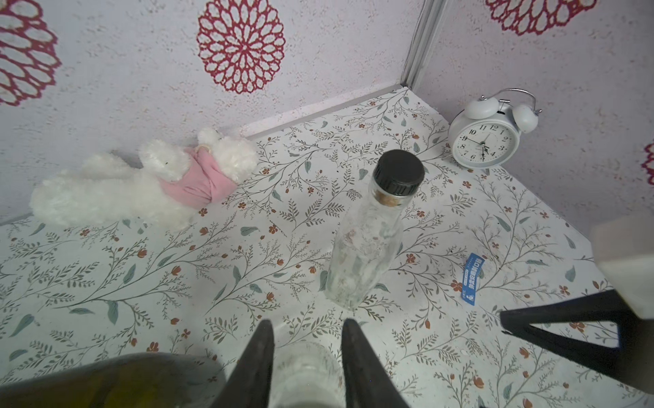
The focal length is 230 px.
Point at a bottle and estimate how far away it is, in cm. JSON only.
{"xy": [369, 237], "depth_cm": 19.0}
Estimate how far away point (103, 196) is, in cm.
32.2
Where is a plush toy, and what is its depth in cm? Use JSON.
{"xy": [182, 179], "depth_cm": 33.2}
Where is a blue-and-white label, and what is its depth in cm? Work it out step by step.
Pixel: (475, 261)
Endpoints: (466, 301), (476, 254)
Span in pixels = √((476 - 466)² + (301 - 254)²) = 48 px
Physical span ≈ 7.1 cm
Distance from the camera = focal length · physical span / span in pixels = 230 · 7.1 / 48 = 34.0 cm
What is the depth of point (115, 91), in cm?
39.1
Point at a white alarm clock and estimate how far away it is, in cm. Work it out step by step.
Pixel: (489, 125)
Endpoints: (468, 103), (517, 148)
Span in pixels = √((517 - 468)² + (148 - 103)²) = 67 px
Physical span ≈ 11.8 cm
Distance from the camera = focal length · physical span / span in pixels = 230 · 11.8 / 67 = 40.5 cm
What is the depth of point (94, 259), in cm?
38.7
